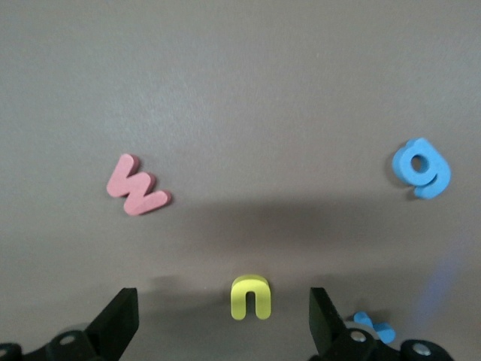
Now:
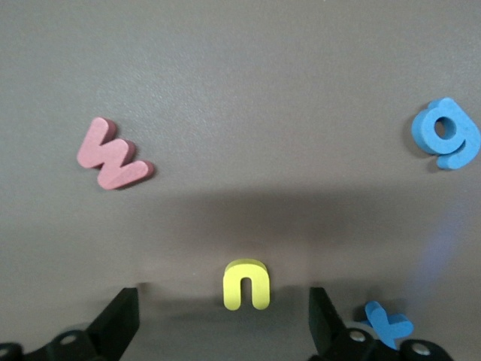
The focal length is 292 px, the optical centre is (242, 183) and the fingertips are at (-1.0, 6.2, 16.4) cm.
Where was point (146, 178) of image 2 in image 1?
[165, 205]
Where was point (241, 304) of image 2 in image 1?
[245, 315]
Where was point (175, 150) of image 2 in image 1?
[190, 181]
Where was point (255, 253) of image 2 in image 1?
[258, 270]
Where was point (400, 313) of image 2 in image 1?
[384, 322]
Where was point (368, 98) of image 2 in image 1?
[355, 137]
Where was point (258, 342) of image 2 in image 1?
[260, 348]
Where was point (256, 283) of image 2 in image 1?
[259, 296]
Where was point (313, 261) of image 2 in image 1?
[309, 274]
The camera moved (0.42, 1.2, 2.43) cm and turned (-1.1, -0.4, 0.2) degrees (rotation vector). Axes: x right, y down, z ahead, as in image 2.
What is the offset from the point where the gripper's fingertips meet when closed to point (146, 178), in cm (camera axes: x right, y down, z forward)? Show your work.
In image 1: (165, 205)
Lens distortion: small
Without the rotation = (165, 205) rotated by (1.1, 0.4, -0.2) degrees = (167, 200)
Disparity in y = 200 - 178 = 22 px
Pixels from centre = 200 - 183 = 17 px
Depth = (focal length · move down - pixels from centre · move ahead) / disparity = (292 · 1.2 - 17 · 2.43) / 22 = (350.4 - 41.31) / 22 = 309.09 / 22 = 14.0 cm
Right of the camera = (x - centre x) · depth / focal length = (146 - 242) · 14.0 / 292 = -4.6 cm
Down from the camera = (y - centre y) · depth / focal length = (178 - 183) · 14.0 / 292 = -0.2 cm
Offset = (right, down, depth) - fingertips = (-4.6, -0.2, 14.0) - (-1.0, 6.2, 16.4) = (-3.6, -6.4, -2.4) cm
Is that point where the fingertips would close? no
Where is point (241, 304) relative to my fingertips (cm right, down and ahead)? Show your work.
In image 1: (245, 315)
Lens distortion: small
Without the rotation = (245, 315) rotated by (1.1, 0.4, -0.2) degrees = (247, 308)
Disparity in x = 247 - 241 = 6 px, too small to triangulate
Depth ≈ 15.4 cm
Right of the camera = (x - centre x) · depth / focal length = (241 - 242) · 15.4 / 292 = -0.1 cm
Down from the camera = (y - centre y) · depth / focal length = (304 - 183) · 15.4 / 292 = 6.4 cm
Offset = (right, down, depth) - fingertips = (-0.1, 6.4, 15.4) - (-1.0, 6.2, 16.4) = (0.9, 0.2, -1.0) cm
Is that point where the fingertips would close? yes
